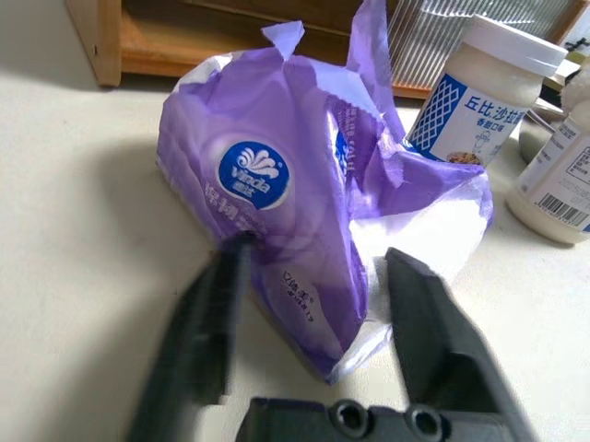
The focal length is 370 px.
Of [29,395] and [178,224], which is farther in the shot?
[178,224]

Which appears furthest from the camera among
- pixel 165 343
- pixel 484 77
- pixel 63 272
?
pixel 484 77

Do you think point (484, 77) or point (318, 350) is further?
point (484, 77)

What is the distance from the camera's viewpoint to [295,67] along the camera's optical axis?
0.105 meters

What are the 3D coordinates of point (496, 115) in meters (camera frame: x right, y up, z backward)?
(0.118, 0.063, -0.210)

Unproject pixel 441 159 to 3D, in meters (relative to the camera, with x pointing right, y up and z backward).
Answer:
(0.096, 0.041, -0.235)

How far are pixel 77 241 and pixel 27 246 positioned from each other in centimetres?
1.5

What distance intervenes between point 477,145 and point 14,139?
0.813ft

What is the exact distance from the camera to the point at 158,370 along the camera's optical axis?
0.069 m

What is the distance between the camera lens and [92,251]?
0.130 meters

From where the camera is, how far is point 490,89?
201mm

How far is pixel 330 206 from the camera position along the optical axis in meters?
0.101

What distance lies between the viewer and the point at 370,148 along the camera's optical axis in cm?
13.3

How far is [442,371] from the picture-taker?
0.255 feet

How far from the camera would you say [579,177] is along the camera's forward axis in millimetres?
224

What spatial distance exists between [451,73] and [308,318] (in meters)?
0.181

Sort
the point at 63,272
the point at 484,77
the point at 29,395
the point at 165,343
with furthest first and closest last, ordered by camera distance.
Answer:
the point at 484,77 > the point at 63,272 > the point at 29,395 > the point at 165,343

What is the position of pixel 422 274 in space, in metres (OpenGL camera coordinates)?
(0.033, -0.013, -0.093)

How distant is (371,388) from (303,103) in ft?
0.312

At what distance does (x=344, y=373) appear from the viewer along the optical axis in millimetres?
114

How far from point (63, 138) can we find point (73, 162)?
20 mm

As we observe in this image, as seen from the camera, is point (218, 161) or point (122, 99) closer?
point (218, 161)

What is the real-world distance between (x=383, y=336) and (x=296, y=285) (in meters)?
0.032
